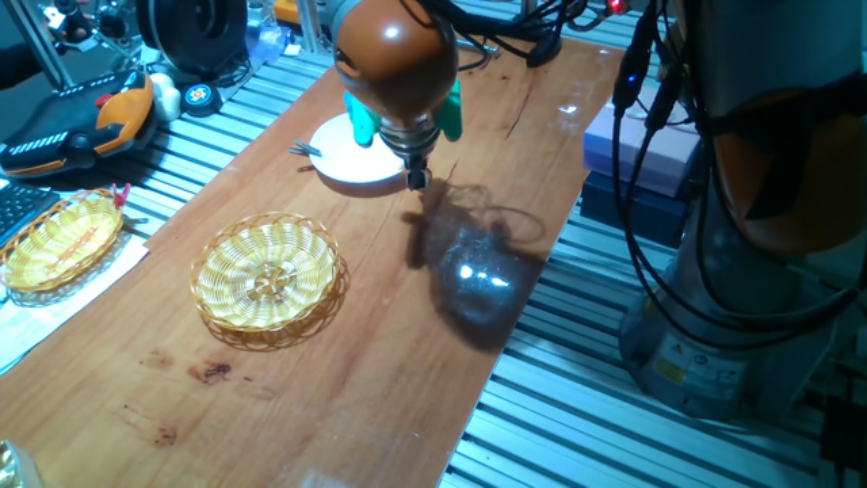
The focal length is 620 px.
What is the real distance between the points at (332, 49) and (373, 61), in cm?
7.8
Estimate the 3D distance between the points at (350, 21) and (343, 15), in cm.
1.9
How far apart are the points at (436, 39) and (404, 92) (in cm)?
5.8
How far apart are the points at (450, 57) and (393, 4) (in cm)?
7.4
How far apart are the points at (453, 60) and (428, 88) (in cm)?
3.6
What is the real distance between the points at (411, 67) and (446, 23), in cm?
6.4
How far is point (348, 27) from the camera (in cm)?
60.6
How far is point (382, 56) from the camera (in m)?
0.58
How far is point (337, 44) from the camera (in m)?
0.62
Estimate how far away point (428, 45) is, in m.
0.58
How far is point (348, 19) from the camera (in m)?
0.61
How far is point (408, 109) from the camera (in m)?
0.64
